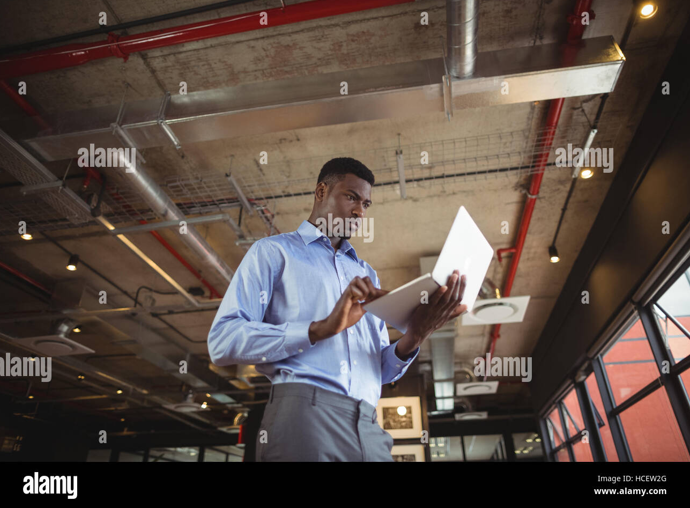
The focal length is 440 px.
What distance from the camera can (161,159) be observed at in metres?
3.38

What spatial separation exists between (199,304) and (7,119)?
2264 mm

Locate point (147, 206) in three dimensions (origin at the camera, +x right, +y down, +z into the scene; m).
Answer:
(-1.61, -0.39, 3.57)

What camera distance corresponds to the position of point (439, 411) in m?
9.22

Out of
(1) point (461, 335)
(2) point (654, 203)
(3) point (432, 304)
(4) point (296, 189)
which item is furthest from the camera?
(1) point (461, 335)

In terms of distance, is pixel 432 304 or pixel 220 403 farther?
pixel 220 403

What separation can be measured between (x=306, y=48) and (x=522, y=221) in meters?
2.50

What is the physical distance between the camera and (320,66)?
9.05 feet

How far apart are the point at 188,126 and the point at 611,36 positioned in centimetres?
239

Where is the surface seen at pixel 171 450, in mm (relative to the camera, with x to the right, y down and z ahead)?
(-4350, 4940, 10998)

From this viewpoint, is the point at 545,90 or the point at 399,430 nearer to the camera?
the point at 545,90

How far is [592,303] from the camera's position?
4.30m

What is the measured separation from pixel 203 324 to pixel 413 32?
475 cm

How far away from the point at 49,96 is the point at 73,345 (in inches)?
118

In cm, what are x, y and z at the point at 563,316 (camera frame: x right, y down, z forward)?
(260, 75, 522)

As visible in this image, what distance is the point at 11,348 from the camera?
6.51 m

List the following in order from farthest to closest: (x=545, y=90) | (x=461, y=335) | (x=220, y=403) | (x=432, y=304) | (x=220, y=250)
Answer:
(x=220, y=403) > (x=461, y=335) > (x=220, y=250) > (x=545, y=90) > (x=432, y=304)

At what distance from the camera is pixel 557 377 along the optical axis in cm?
578

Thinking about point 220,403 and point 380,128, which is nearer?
point 380,128

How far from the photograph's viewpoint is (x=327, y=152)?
3.33 meters

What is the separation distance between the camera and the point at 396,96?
2.40 meters

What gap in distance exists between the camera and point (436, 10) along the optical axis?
2420 millimetres

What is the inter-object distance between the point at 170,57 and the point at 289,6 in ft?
2.79
